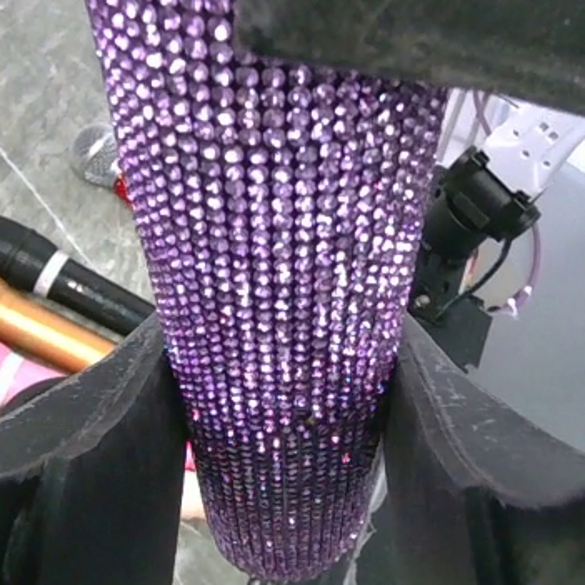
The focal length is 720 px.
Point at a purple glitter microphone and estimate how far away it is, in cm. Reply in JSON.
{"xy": [274, 150], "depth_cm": 7.3}
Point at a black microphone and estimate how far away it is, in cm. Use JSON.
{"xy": [17, 254], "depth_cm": 51.4}
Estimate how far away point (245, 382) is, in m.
0.10
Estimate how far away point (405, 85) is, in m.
0.07
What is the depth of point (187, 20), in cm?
6.4
